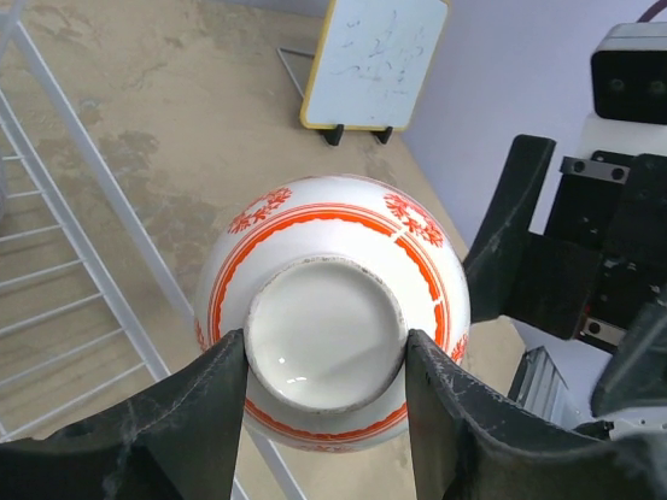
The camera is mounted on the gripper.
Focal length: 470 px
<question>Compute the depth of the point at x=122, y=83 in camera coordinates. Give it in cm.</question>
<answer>about 45.7 cm</answer>
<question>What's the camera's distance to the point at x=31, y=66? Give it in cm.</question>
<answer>about 28.2 cm</answer>
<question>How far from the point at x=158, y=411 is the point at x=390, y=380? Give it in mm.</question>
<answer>about 77 mm</answer>
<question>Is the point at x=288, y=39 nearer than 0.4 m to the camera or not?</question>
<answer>nope</answer>
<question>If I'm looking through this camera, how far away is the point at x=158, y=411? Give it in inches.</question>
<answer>about 3.3 in</answer>
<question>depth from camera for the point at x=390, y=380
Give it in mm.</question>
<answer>about 142 mm</answer>
